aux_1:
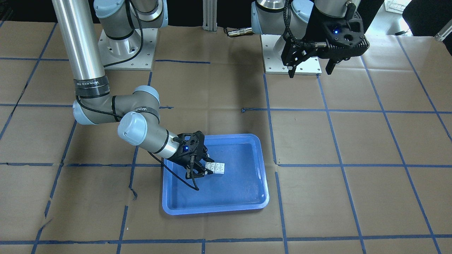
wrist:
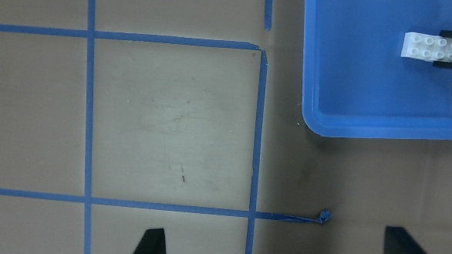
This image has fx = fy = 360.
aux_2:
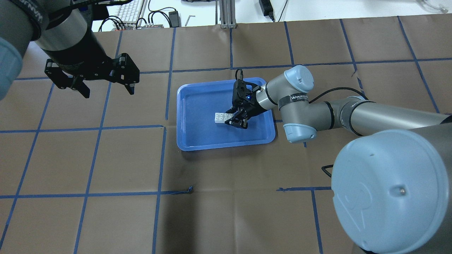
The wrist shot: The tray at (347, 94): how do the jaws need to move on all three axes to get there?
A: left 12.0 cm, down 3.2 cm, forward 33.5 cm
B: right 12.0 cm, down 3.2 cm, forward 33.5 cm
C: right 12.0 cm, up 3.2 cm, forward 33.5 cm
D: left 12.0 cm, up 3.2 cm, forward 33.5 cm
C
